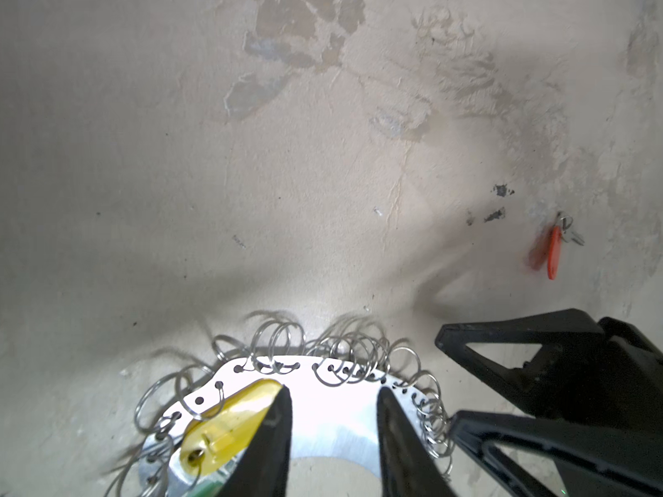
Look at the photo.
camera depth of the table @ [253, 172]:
13.0cm
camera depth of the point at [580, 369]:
15.2cm
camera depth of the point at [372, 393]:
17.3cm
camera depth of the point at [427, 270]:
18.2cm
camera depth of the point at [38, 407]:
10.6cm
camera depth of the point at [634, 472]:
9.3cm
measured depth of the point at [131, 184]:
11.1cm
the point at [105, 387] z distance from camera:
11.5cm
